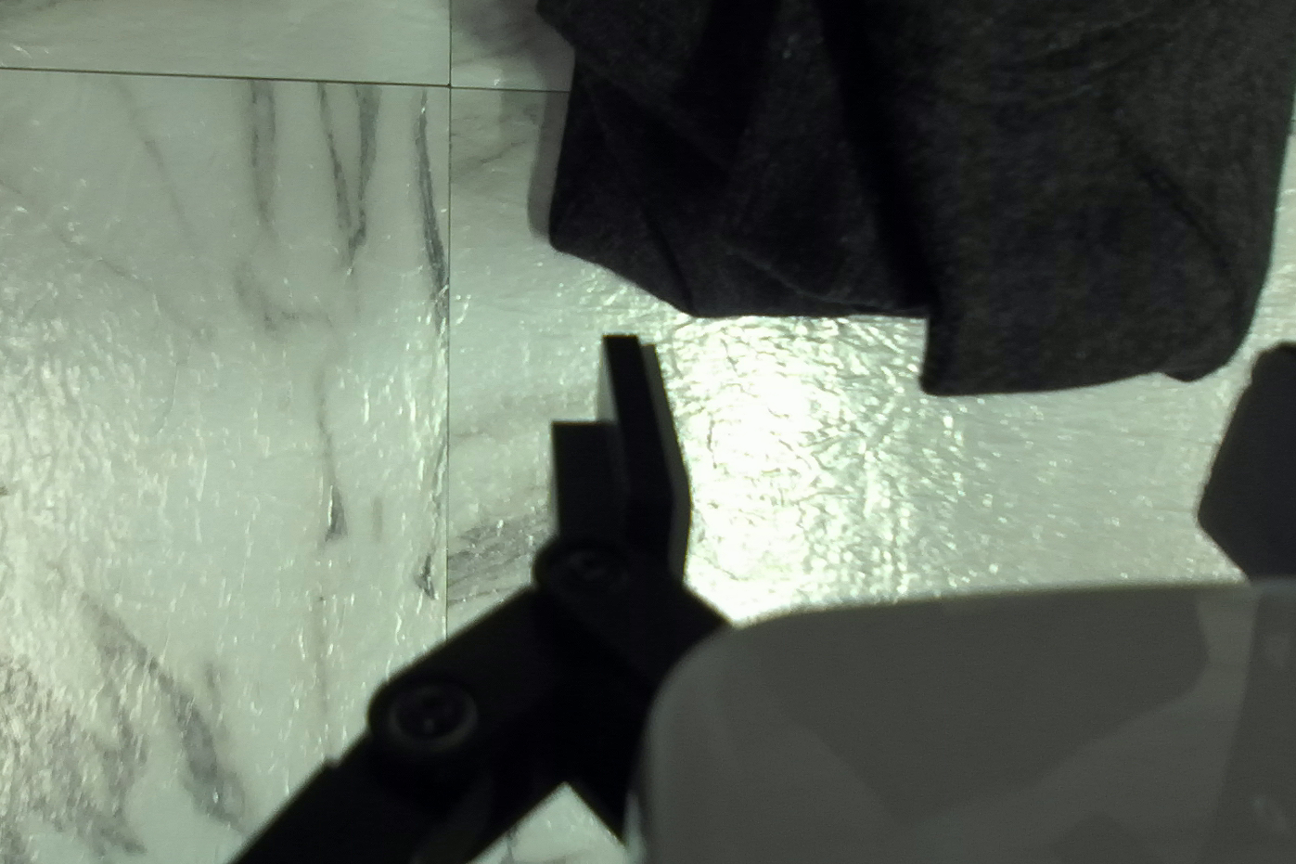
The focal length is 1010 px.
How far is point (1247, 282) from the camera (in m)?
0.23
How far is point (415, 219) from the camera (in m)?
0.25
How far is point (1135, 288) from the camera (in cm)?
21.0
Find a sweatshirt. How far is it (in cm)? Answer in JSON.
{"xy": [901, 104], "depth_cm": 18.4}
